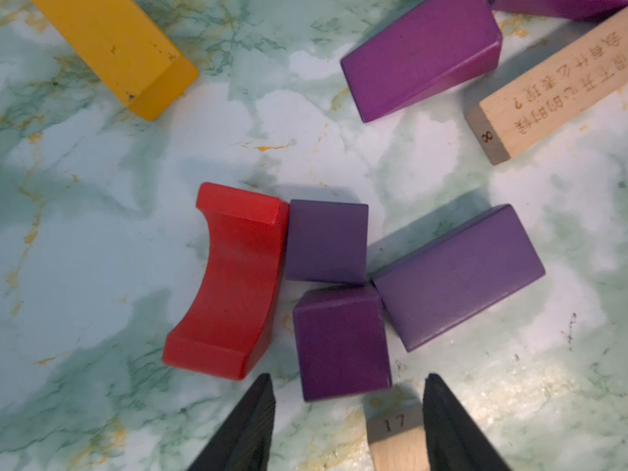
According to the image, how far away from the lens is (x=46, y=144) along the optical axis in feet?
0.460

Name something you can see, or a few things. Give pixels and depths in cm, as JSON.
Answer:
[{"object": "red arch", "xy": [230, 280], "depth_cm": 11.9}, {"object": "tan block", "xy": [398, 449], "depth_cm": 11.1}, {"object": "bar", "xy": [455, 277], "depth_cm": 11.0}, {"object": "wedge", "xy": [419, 50], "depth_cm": 11.2}, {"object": "purple cube", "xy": [340, 340], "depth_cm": 10.0}]

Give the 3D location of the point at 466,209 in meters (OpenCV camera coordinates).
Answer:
(0.067, -0.011, 0.123)

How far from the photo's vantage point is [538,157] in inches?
4.73

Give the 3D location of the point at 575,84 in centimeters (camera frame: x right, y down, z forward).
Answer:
(10.3, -5.6, 10.5)

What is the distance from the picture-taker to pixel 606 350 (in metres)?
0.117

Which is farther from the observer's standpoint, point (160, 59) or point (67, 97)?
point (67, 97)

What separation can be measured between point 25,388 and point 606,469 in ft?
0.803

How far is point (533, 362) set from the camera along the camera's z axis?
12.0 cm

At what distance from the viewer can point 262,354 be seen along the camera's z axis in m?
0.121

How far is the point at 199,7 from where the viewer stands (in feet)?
0.440

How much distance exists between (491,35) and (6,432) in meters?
0.244

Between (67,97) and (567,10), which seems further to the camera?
(67,97)

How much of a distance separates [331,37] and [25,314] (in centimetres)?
17.2

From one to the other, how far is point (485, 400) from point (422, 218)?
0.077 meters

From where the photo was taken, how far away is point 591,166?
0.118m

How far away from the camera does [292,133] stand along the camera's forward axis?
13.0cm
